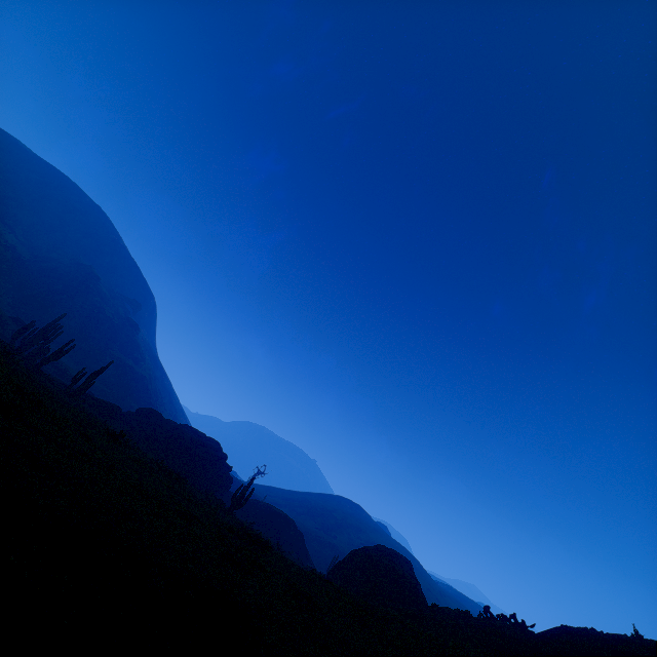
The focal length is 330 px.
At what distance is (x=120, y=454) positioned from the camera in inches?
471

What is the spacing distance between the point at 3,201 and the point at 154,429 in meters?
73.3

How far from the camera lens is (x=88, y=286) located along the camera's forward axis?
7331cm

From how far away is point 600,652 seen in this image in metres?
10.1

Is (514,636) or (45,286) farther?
(45,286)

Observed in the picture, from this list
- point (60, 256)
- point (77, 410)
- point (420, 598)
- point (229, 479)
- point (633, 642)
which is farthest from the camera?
point (60, 256)

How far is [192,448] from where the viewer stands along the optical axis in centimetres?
3522

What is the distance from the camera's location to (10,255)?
6194 centimetres

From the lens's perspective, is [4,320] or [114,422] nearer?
[114,422]

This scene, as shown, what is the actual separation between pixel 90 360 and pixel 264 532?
4626 centimetres

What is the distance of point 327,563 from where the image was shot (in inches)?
2430

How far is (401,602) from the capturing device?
18844 mm

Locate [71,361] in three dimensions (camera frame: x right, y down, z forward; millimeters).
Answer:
(-45036, 5843, 57531)

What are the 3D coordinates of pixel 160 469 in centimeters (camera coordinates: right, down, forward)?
(-889, 748, 1741)

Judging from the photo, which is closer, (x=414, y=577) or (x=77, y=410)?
(x=77, y=410)

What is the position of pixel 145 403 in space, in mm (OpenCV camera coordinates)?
(-37722, 15533, 67625)

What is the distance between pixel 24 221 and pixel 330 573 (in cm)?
9598

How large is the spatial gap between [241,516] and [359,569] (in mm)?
23635

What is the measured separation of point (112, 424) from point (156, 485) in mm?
25250

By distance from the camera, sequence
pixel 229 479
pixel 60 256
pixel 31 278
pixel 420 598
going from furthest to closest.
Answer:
pixel 60 256
pixel 31 278
pixel 229 479
pixel 420 598

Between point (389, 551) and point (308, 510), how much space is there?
6058 cm

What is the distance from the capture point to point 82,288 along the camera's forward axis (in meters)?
71.1

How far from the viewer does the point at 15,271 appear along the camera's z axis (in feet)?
199
